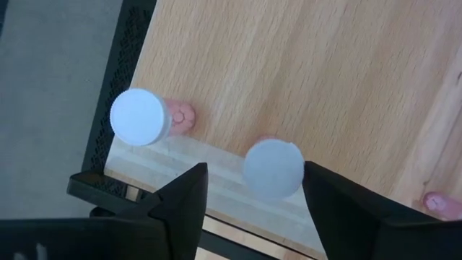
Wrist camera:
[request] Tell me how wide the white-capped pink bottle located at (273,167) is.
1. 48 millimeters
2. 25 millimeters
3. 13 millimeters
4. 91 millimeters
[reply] 2
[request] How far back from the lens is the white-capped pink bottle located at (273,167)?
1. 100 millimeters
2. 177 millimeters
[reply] 1
